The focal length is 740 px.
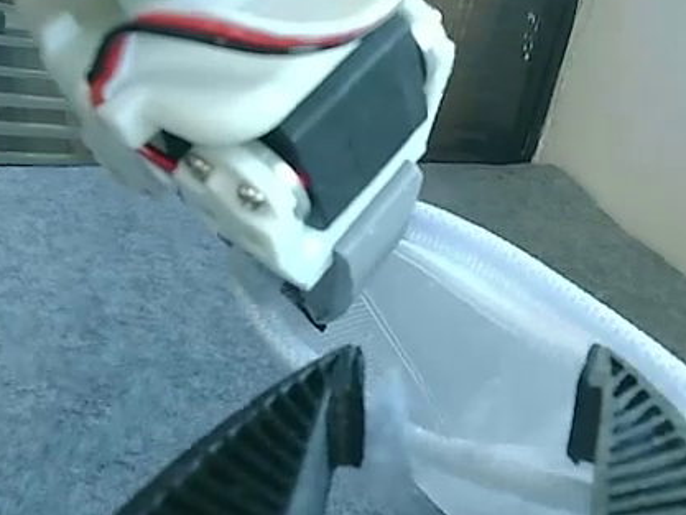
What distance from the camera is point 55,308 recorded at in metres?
0.407

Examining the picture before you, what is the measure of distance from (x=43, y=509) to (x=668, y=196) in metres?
0.497

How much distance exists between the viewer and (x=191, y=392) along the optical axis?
1.206ft

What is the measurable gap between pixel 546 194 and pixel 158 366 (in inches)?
16.65

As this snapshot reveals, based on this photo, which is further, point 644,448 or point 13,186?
point 13,186

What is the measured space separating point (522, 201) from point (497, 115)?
0.121 m

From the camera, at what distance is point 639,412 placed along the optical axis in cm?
10.4

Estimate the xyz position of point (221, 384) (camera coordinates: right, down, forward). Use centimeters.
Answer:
(-5.9, 6.2, 37.6)

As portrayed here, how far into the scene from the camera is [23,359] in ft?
1.212

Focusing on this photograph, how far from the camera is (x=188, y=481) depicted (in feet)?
0.314

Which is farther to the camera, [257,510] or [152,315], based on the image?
[152,315]

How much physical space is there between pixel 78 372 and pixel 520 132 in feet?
1.692

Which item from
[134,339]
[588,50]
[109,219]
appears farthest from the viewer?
[588,50]

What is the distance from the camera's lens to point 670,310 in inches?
20.39

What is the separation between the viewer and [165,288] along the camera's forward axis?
0.440 metres

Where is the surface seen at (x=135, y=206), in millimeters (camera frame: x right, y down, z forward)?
(-140, -35, 522)

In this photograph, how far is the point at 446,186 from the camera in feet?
2.133
